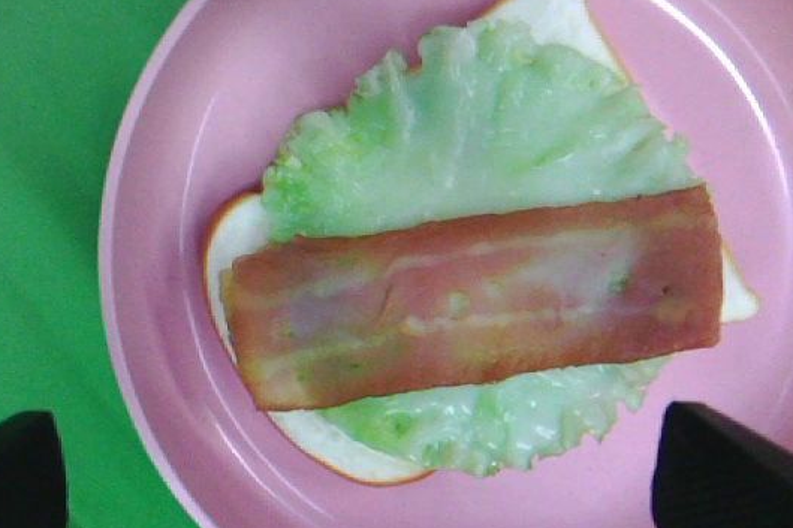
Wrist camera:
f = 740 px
Q: Is the bacon strip's width under 2.4 cm?
A: No.
Q: Tell me the actual length of the bacon strip. Roughly is fine.
A: The length of the bacon strip is about 12 cm.
